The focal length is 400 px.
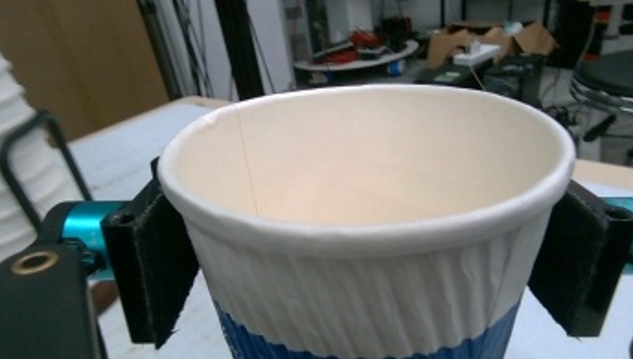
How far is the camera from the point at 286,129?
10.4cm

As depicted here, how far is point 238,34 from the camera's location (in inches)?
54.84

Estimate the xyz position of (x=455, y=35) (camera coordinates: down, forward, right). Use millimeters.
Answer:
(-894, 2511, 867)

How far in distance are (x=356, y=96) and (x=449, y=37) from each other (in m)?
2.66

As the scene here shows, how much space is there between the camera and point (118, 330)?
249 millimetres

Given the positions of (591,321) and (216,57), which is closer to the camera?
(591,321)

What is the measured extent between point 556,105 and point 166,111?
1.85 m

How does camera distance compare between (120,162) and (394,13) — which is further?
(394,13)

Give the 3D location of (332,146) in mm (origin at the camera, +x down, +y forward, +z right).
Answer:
(-9, 107, 4)

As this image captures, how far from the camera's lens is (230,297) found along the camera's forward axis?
6.4 cm

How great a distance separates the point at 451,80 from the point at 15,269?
1595 millimetres

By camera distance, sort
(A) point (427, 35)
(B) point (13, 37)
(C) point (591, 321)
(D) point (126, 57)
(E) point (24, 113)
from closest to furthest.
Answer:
(C) point (591, 321) → (E) point (24, 113) → (B) point (13, 37) → (D) point (126, 57) → (A) point (427, 35)

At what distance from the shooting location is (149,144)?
541 mm

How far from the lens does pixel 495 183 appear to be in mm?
92

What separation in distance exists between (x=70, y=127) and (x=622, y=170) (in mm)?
1941

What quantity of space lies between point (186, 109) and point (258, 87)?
0.87m

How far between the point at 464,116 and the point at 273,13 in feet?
7.93

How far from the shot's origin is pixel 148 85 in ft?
6.16

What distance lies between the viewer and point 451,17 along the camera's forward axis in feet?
10.65

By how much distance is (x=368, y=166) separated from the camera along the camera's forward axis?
10.9 centimetres

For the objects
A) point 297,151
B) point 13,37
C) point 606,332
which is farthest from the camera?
point 13,37

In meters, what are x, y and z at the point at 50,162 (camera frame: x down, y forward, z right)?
(-0.010, 0.250, -0.166)
